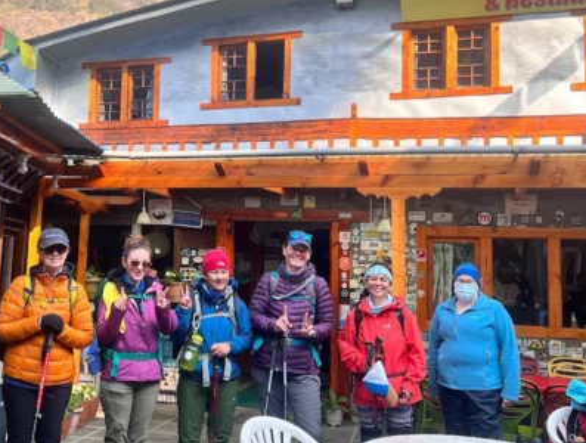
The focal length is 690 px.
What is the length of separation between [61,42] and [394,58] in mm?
5198

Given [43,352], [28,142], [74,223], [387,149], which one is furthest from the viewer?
[74,223]

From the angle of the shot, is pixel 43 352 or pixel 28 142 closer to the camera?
pixel 43 352

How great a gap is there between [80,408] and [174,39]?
5.87 meters

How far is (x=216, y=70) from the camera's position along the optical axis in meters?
10.4

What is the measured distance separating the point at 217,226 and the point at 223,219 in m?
0.14

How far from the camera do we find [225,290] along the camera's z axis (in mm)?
4855

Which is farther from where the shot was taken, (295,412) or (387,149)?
(387,149)

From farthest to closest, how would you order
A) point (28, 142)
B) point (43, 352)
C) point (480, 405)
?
1. point (28, 142)
2. point (480, 405)
3. point (43, 352)

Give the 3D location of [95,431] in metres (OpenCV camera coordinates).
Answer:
(-2.13, 2.26, 7.35)

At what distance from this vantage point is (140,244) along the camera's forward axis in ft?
15.0

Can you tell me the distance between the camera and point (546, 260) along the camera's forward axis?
30.1ft

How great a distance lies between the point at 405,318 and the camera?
4.87 metres

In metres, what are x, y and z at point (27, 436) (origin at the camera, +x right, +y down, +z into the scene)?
(-1.62, 1.31, 4.13)

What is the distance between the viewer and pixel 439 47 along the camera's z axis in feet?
32.0

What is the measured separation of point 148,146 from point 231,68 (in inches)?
68.7

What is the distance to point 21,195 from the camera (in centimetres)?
744

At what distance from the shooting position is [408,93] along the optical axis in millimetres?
9577

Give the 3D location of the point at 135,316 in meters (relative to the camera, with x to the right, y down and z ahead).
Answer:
(-1.05, 0.63, 4.52)

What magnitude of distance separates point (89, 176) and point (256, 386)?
4.29 m

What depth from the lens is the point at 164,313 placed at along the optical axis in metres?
4.59

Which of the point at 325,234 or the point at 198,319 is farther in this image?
the point at 325,234

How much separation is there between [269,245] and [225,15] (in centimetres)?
369
